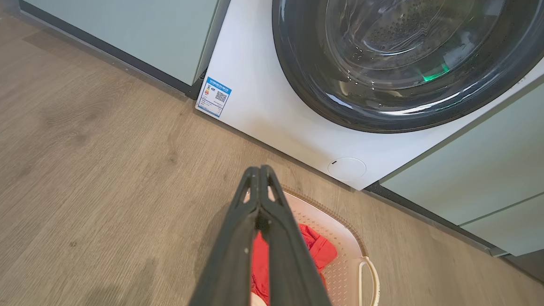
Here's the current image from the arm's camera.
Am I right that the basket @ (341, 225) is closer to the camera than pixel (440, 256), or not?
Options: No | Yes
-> Yes
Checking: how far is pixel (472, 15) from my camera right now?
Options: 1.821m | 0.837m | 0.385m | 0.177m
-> 0.385m
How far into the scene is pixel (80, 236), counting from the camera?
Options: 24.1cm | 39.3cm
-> 39.3cm
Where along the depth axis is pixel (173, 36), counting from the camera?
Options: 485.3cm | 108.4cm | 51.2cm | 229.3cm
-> 51.2cm
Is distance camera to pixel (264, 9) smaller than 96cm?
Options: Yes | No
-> Yes
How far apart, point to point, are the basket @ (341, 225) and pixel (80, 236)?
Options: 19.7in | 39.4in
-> 19.7in
